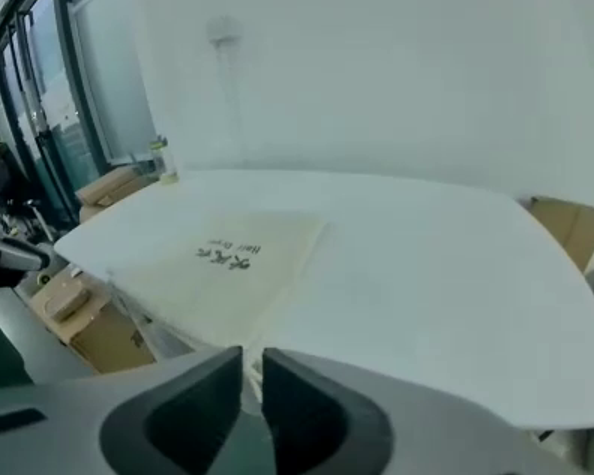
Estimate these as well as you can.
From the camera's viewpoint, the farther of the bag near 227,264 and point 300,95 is point 300,95.
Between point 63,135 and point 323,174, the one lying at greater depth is point 63,135.
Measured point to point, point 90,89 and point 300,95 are sixty-two inches apart.
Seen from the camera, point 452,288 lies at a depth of eleven inches.
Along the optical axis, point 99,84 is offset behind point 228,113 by ten inches.
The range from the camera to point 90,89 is thirty-nine inches.
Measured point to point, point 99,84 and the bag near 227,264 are sixty-eight inches apart.
